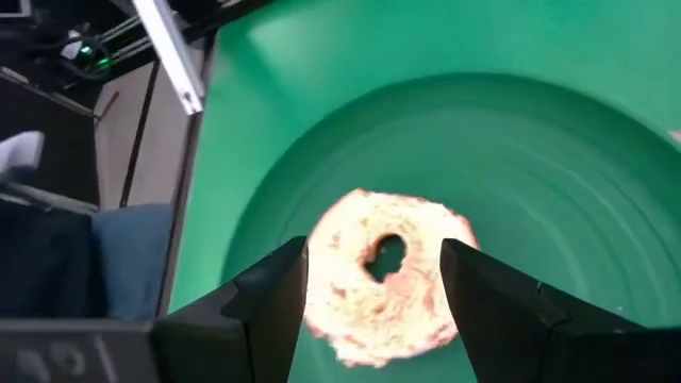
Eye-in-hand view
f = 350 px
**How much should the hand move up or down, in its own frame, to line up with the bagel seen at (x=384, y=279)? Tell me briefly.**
The gripper should go 1.9 inches down.

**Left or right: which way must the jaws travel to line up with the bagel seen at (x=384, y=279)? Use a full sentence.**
The lateral correction needed for the bagel seen at (x=384, y=279) is to the right.

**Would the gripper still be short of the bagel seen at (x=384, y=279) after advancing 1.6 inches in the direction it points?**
yes

